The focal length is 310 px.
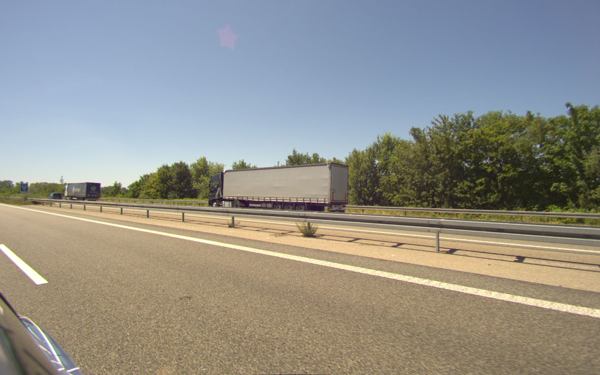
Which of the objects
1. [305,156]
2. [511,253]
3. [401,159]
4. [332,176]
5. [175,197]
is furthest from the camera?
[175,197]

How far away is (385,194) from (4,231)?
2891 centimetres

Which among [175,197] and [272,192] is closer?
[272,192]

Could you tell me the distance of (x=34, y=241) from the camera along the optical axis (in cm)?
928

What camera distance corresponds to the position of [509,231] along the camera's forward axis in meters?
6.21

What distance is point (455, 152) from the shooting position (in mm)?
26230

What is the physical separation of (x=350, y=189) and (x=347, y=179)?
81cm

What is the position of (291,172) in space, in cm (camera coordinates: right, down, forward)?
(-34, -119, 2627)

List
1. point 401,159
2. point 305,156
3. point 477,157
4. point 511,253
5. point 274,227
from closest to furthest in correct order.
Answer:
point 511,253, point 274,227, point 477,157, point 401,159, point 305,156

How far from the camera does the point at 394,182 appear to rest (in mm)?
35123

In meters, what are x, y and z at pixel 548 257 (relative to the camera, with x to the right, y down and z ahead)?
(5.22, 1.43, 6.42)

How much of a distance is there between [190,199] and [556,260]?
172 ft

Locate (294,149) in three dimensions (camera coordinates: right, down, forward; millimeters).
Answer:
(-146, -4678, 40538)

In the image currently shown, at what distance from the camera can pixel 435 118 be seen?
26.6 metres

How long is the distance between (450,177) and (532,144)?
237 inches

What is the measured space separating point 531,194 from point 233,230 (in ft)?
81.3

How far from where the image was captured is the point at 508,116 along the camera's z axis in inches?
1032

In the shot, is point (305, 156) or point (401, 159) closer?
point (401, 159)

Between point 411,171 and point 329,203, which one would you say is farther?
point 411,171

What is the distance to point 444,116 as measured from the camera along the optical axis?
2750 centimetres

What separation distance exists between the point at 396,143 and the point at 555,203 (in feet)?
47.3

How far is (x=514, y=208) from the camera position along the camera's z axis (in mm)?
24136

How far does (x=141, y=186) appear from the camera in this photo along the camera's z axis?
7757cm
